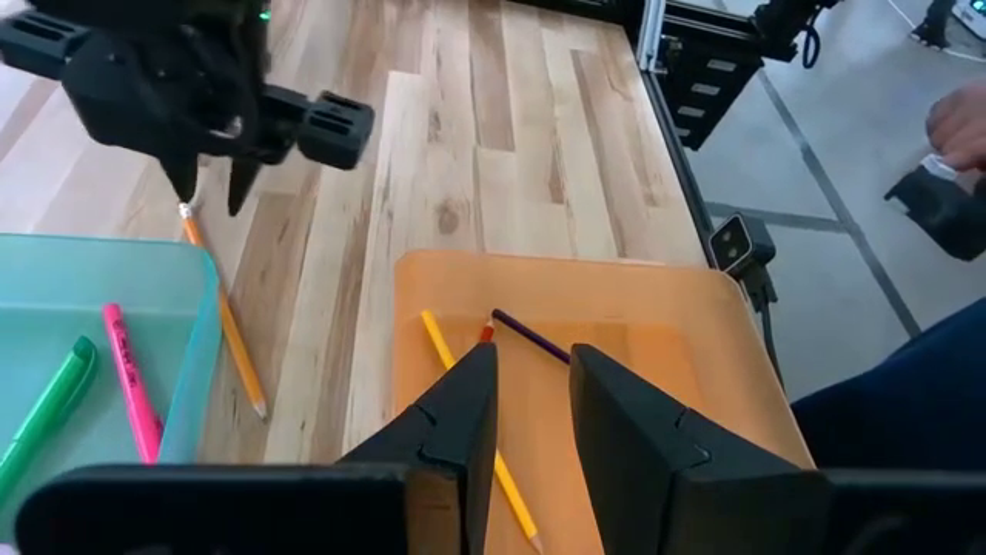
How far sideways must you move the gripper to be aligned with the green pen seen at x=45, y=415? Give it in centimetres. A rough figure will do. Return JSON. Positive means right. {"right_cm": -26}
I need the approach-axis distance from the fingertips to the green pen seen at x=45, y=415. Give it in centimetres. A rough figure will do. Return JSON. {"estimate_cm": 13}
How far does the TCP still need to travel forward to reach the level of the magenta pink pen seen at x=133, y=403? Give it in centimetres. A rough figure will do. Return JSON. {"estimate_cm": 14}
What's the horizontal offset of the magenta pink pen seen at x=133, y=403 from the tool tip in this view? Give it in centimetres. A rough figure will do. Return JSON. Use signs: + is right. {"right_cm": -22}
